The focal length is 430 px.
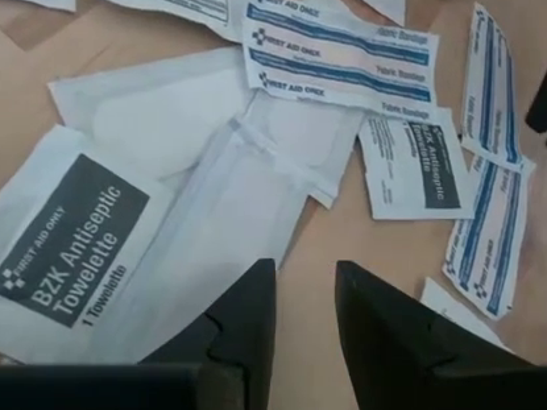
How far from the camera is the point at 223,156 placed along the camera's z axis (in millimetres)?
129

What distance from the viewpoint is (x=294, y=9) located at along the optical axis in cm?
16.0

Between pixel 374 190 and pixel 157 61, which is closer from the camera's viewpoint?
pixel 157 61

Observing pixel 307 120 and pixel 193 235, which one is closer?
pixel 193 235

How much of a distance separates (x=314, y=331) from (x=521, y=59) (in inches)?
8.30

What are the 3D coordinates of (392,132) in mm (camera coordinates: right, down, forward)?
(47, -29, 169)

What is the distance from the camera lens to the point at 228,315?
7.3cm

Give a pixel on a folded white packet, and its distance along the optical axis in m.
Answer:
[237,195], 0.128 m

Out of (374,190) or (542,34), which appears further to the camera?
(542,34)

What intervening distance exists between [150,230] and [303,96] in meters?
0.073

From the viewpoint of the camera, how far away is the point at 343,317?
0.096m

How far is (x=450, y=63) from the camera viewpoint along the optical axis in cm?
20.7

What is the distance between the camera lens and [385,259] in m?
0.151

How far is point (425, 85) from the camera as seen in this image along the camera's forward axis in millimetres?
183

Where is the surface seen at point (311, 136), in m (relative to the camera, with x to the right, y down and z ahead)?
(0.013, -0.024, 0.148)

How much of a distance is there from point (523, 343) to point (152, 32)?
0.183 meters

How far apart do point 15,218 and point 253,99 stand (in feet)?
0.258

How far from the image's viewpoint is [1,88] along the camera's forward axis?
0.339 feet

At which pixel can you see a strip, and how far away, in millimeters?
[342, 52], 165 millimeters
